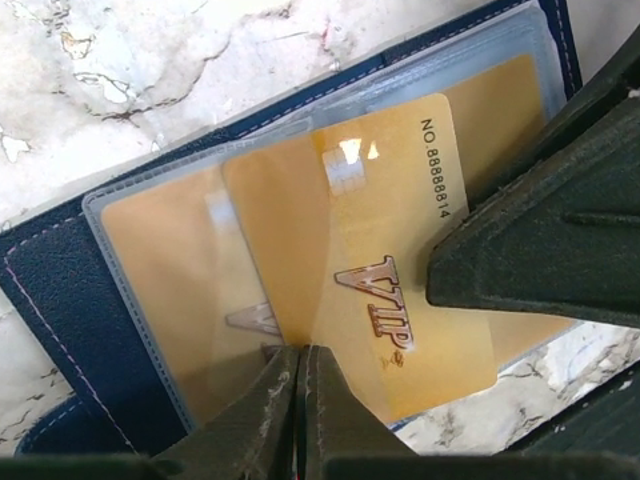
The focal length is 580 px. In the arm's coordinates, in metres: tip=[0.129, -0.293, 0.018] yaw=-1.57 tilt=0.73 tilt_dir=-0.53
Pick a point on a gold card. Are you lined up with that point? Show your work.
Gold card: pixel (348, 195)
Going straight down, the gripper lands at: (291, 347)
Gap right in the image ≈ 0.011 m
Gap up in the image ≈ 0.042 m
Image right, in the arm's axes = (cos(yaw), sin(yaw)) = (cos(-1.57), sin(-1.57)) = (0.001, -1.000)
Image up, in the arm's axes = (-sin(yaw), cos(yaw)) = (1.000, 0.001)
Move = gap right * image right + gap up * image up = 0.011 * (0.001, -1.000) + 0.042 * (1.000, 0.001) = (0.042, -0.011) m
Target = tip + move = (0.129, -0.293) + (0.042, -0.011) = (0.171, -0.304) m
Distance to move = sqrt(0.042^2 + (-0.011)^2) = 0.043 m
Lined up (within 0.02 m)? 0.043 >= 0.02, so no
